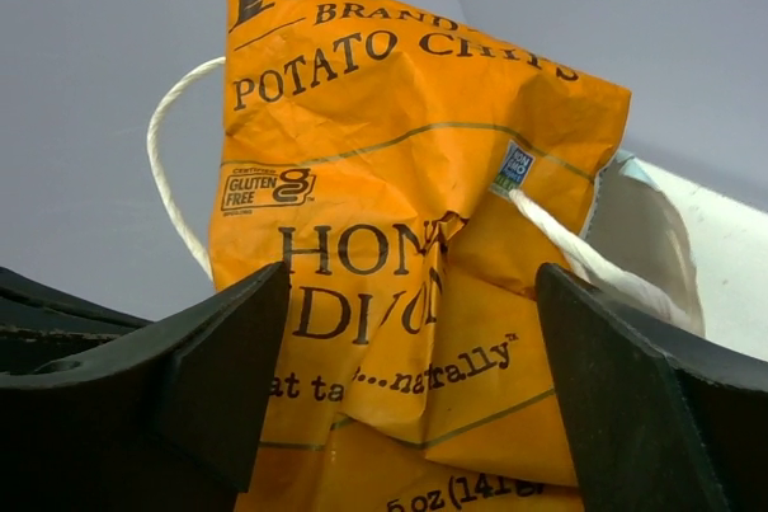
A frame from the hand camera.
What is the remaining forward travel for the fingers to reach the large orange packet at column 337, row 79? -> around 47 millimeters
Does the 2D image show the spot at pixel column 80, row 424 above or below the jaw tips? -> below
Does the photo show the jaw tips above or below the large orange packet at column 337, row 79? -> below
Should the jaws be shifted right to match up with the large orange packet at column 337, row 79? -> nope
